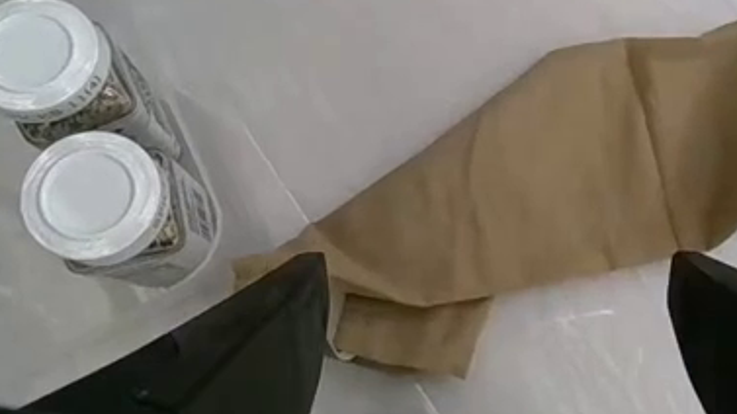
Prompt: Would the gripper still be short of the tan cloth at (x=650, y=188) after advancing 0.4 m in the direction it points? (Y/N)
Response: N.

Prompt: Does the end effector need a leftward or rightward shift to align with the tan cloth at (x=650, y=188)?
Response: Right.

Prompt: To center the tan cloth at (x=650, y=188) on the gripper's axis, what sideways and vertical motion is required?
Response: 0.101 m right and 0.073 m down.

